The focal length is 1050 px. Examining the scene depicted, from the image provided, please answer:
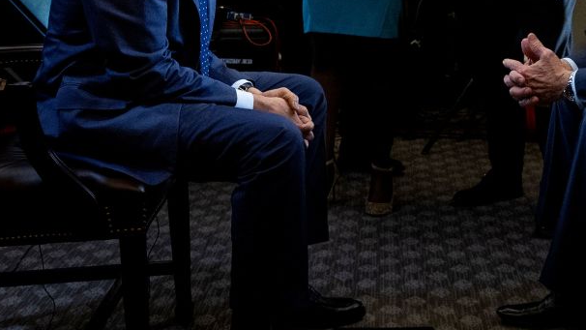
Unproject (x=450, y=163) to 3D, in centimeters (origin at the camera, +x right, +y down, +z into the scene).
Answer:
(68, -1, 451)

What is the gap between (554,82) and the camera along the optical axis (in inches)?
92.2

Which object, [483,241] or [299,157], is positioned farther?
[483,241]

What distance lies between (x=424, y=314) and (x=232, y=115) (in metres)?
0.86

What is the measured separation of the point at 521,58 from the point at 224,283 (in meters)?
1.36

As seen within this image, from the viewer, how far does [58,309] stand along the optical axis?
2864mm

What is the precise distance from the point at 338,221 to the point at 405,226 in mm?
239

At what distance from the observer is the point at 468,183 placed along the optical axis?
4147mm

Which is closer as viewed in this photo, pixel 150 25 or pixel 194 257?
pixel 150 25

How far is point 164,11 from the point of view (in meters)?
2.22

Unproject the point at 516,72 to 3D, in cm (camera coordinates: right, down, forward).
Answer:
(51, -21, 237)

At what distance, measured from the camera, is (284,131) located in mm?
2164

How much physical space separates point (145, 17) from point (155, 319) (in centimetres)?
91

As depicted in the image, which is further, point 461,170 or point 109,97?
point 461,170

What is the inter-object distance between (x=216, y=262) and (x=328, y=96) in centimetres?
83

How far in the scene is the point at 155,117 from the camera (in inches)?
86.8

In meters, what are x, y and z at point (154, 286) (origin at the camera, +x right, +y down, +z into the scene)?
(-0.38, 0.34, 3.00)

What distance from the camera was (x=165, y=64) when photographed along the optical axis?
219cm

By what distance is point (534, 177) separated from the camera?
4.19 metres

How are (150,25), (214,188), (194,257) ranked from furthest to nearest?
(214,188) > (194,257) > (150,25)

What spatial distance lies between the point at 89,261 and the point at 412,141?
82.7 inches

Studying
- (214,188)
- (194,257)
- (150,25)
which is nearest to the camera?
(150,25)

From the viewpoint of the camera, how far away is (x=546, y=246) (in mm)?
3287
